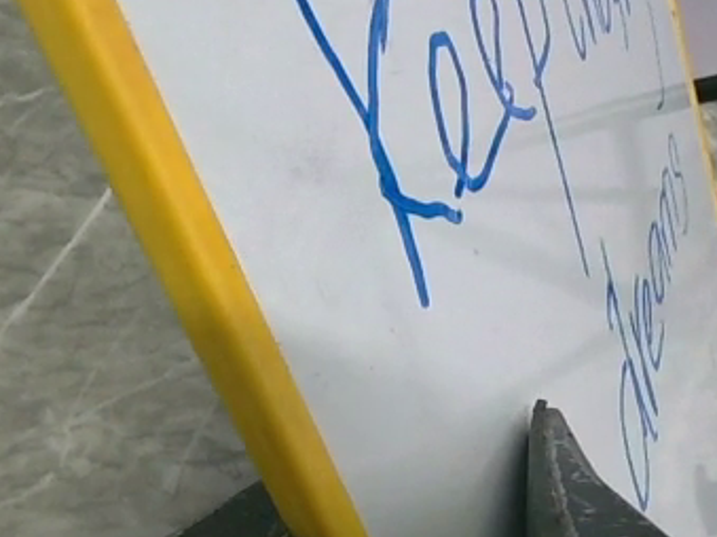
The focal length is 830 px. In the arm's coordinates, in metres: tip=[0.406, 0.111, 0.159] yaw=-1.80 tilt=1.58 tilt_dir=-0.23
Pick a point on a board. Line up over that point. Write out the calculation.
Board: pixel (366, 58)
Where the gripper would land: (446, 426)
Offset right in the image ≈ -0.031 m
Offset up in the image ≈ 0.017 m
Image right, in the arm's axes = (cos(yaw), sin(yaw)) = (cos(-1.80), sin(-1.80)) = (-0.227, -0.974)
Image up, in the arm's axes = (-sin(yaw), cos(yaw)) = (0.974, -0.227)
Move = offset right * image right + offset up * image up = -0.031 * (-0.227, -0.974) + 0.017 * (0.974, -0.227) = (0.024, 0.026) m
Goal = tip + move = (0.406, 0.111) + (0.024, 0.026) = (0.430, 0.137) m
Length of the move = sqrt(0.024^2 + 0.026^2) = 0.035 m
Lined up before the move (within 0.02 m)? 0.035 >= 0.02, so no
